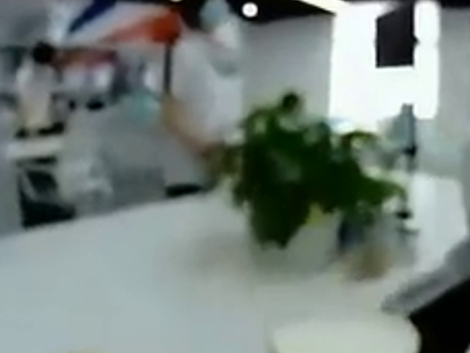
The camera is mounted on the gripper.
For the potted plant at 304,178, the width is 0.311 m.
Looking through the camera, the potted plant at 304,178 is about 0.768 m away.
